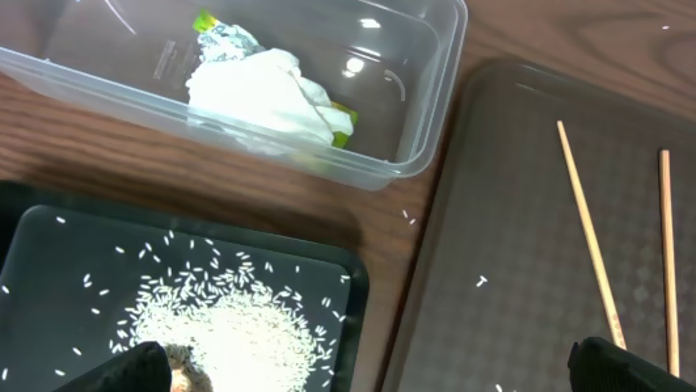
Prompt: the brown serving tray @ [513, 237] further than 80 centimetres from cam
(A) No
(B) Yes
Response: (A) No

Prompt: Next, the distance between the brown serving tray @ [513, 237] and the black tray @ [1, 237].
(A) 10.6 centimetres
(B) 20.2 centimetres
(C) 38.7 centimetres
Response: (C) 38.7 centimetres

Prompt: What's the distance from my viewpoint to point [289, 71]?
(A) 55.0 centimetres
(B) 17.2 centimetres
(C) 30.8 centimetres
Response: (C) 30.8 centimetres

Prompt: The black tray @ [1, 237] is less than 42 centimetres from camera, true?
(A) No
(B) Yes
Response: (B) Yes

Prompt: What's the z-distance of point [456, 142] from the camera?
(A) 18.7 centimetres
(B) 36.1 centimetres
Response: (B) 36.1 centimetres

Prompt: Give the depth of point [102, 117] relative to the camera.
(A) 17.1 centimetres
(B) 144.6 centimetres
(C) 71.0 centimetres
(D) 34.9 centimetres
Response: (D) 34.9 centimetres

